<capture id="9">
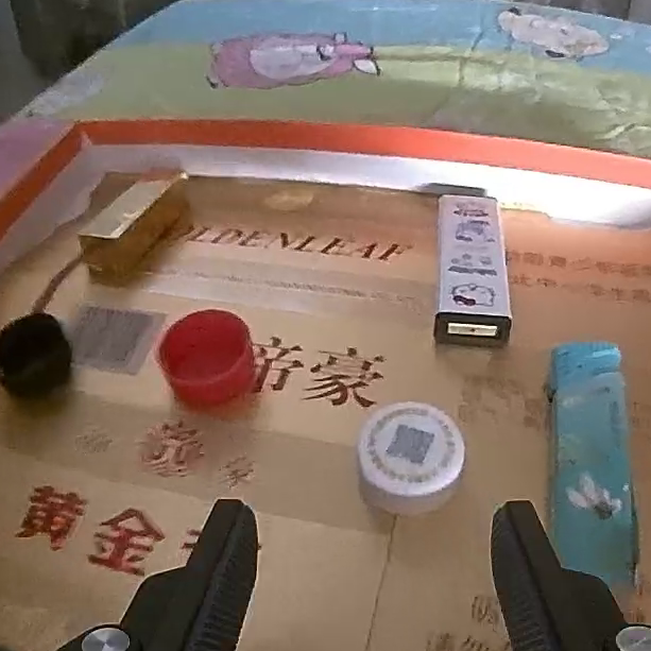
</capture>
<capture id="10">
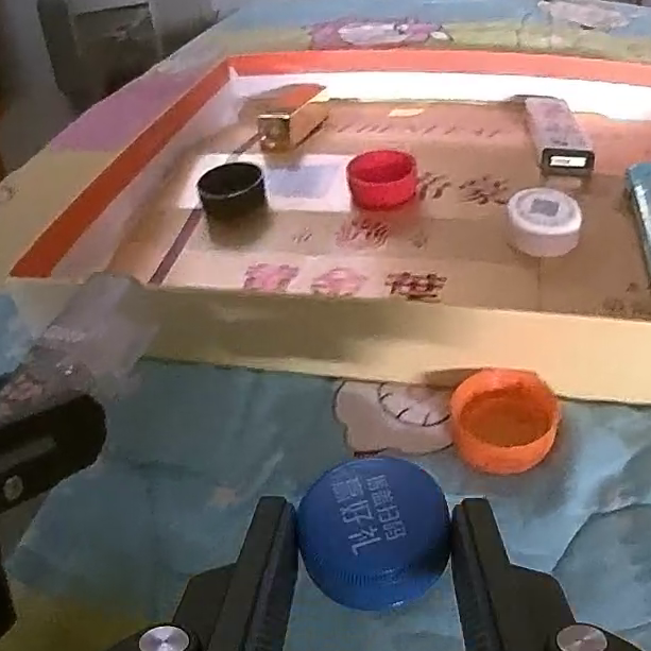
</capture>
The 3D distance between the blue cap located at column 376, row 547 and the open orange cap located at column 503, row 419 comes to 8.0 cm.
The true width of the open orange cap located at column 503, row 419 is 3.1 cm.
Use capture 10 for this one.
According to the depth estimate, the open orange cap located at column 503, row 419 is 18.3 cm from the camera.
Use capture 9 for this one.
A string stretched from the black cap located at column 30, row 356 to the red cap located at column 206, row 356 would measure 6.4 cm.
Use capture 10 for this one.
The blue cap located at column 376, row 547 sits 11.3 cm from the camera.
